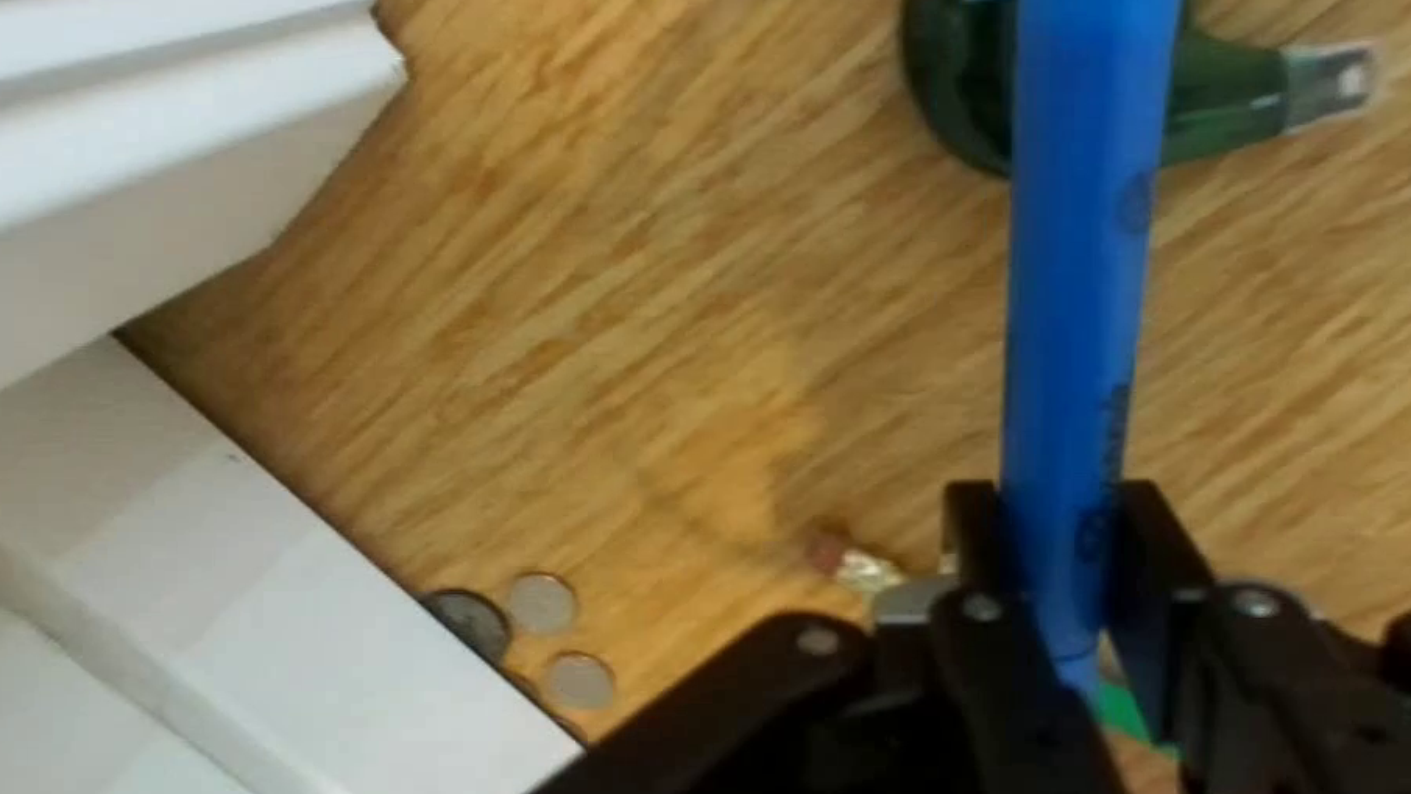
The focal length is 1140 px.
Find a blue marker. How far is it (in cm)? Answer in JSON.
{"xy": [1096, 2], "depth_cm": 12.1}
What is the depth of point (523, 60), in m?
0.220
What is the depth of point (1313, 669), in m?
0.114
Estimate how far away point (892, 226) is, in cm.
22.7
